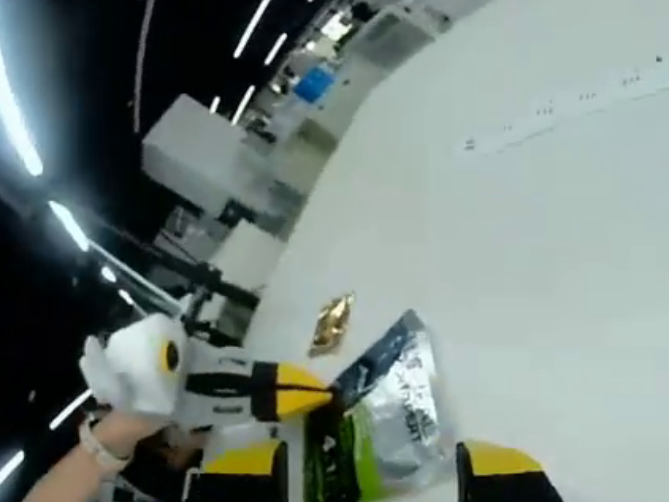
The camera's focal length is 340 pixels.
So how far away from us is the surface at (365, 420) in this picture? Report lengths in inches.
About 8.4 inches
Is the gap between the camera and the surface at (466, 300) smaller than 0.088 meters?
No
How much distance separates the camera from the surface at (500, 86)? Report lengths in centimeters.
About 31.8 centimeters
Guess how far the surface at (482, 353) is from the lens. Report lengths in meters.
About 0.169 meters
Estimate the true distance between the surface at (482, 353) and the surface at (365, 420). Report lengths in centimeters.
About 9.8 centimeters
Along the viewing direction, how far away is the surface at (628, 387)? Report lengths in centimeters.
About 8.9 centimeters
